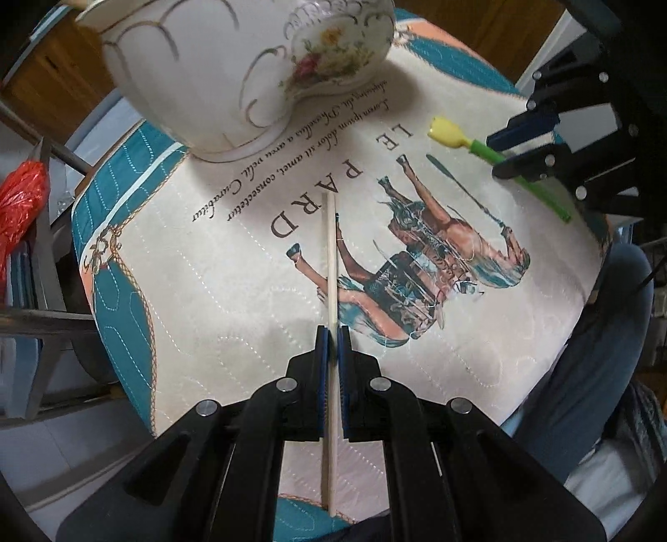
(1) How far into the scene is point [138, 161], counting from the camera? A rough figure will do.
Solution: Depth: 14 centimeters.
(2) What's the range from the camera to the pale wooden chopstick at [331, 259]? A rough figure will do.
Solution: 13 centimeters, roughly.
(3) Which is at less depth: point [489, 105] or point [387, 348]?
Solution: Going with point [387, 348].
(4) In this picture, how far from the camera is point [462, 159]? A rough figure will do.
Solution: 14 centimeters from the camera.
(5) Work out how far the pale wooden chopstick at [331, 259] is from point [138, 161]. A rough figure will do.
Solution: They're about 17 centimeters apart.
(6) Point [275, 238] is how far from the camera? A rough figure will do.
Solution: 13 centimeters.
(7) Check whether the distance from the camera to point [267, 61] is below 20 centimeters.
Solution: yes
